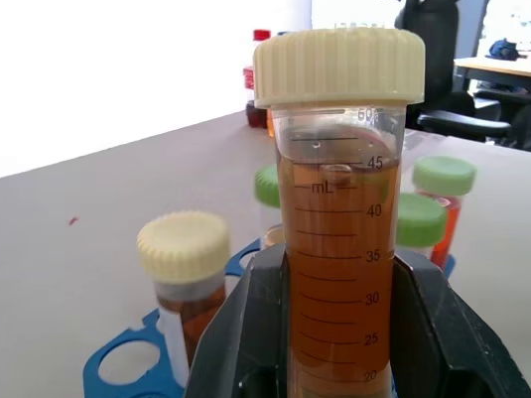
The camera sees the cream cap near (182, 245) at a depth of 6 inches.
